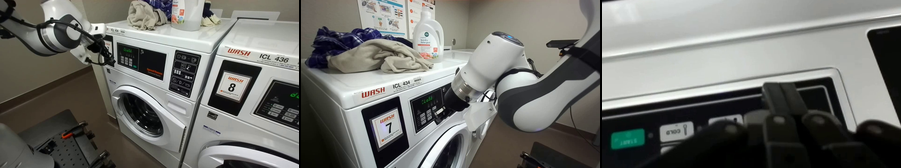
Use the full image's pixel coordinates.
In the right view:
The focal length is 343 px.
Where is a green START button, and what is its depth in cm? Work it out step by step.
Position in the image: (628, 138)
Opposite edges: (610, 142), (644, 136)
Size in pixels = sqrt((644 - 610)^2 + (142 - 136)^2) = 35 px
Physical size ≈ 2.4 cm
Depth = focal length * physical size / size in pixels = 343 * 2.4 / 35 = 23.5 cm
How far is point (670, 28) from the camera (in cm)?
28.9
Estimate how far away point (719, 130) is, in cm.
11.8
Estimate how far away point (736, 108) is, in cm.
24.1
